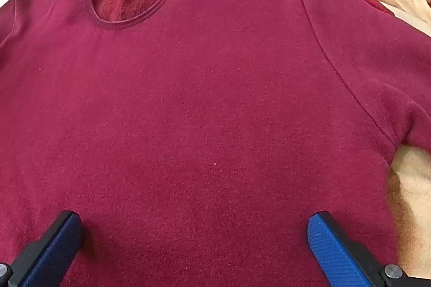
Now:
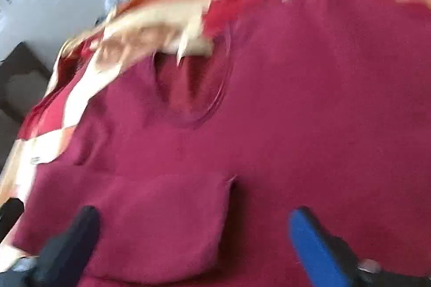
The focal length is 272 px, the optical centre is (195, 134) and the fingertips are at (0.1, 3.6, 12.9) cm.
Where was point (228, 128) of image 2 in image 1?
[156, 31]
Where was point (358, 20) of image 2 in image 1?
out of view
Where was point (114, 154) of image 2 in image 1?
[23, 47]
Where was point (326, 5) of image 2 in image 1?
out of view
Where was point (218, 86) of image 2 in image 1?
out of view
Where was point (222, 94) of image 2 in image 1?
[159, 5]
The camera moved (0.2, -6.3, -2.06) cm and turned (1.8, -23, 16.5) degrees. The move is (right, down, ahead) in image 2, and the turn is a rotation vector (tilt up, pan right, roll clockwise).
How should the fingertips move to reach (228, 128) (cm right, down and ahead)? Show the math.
In image 1: (156, 31)
Lens distortion: small
With the camera's turn undone = (156, 31) rotated by (-1.8, 23, -16.5) degrees = (238, 40)
Shift in y = 40 - 128 = -88 px
Pixels from centre = 40 - 134 = -94 px
Depth = (focal length × move down - pixels from centre × move ahead) / shift = (272 × (-6.3) - (-94) × (-2.06)) / (-88) = (-1713.6 - 193.64) / (-88) = -1907.24 / (-88) = 21.7 cm
Right of the camera = (x - centre x) × depth / focal length = (228 - 195) × 21.7 / 272 = 2.6 cm
Down from the camera = (y - centre y) × depth / focal length = (128 - 134) × 21.7 / 272 = -0.5 cm
Offset = (right, down, depth) - fingertips = (2.6, -0.5, 21.7) - (0.1, 3.6, 12.9) = (2.5, -4.1, 8.8) cm
If I closed now, would that point be between the fingertips? no
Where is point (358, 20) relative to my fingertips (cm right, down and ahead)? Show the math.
In image 1: out of view, so can't triangulate
Estimated depth ≈ 15.6 cm
Right of the camera ≈ 11.6 cm
Down from the camera ≈ -8.1 cm
Offset = (right, down, depth) - fingertips = (11.6, -8.1, 15.6) - (0.1, 3.6, 12.9) = (11.5, -11.7, 2.7) cm
If I closed now, would that point be between the fingertips? no
